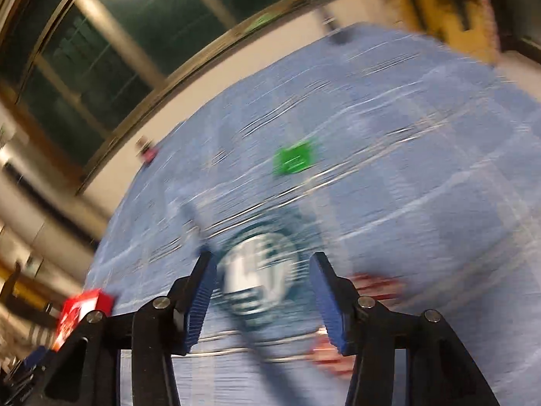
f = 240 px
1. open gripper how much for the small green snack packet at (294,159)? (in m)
I'd put it at 0.054 m.
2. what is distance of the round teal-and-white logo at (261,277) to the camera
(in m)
The camera is 0.203 m from the round teal-and-white logo at (261,277).
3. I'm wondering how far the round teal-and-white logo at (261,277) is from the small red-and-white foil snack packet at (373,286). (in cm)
My estimate is 9.9 cm.
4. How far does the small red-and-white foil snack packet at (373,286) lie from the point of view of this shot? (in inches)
Close to 5.5 in.
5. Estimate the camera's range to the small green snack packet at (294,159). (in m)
I'd estimate 0.281 m.
